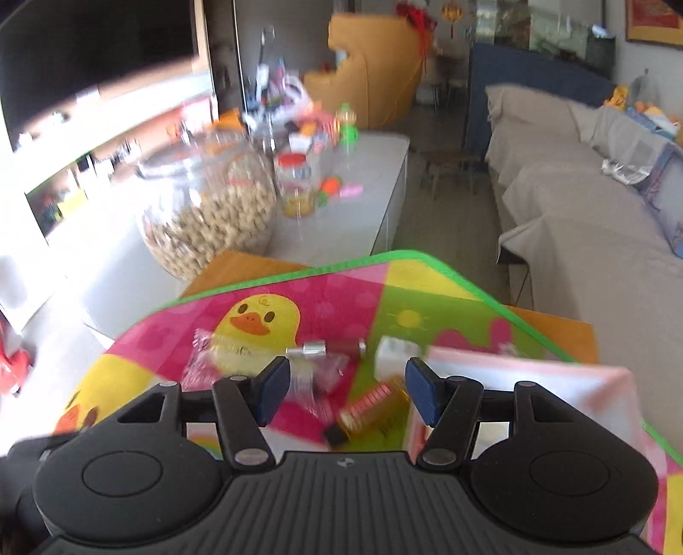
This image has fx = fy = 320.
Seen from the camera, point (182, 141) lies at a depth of 47 centimeters.
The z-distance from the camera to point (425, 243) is 132 centimeters.
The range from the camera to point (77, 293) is 121 centimeters.
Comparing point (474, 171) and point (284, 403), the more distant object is point (474, 171).
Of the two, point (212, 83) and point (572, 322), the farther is point (212, 83).
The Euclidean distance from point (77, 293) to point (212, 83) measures 191 centimeters.
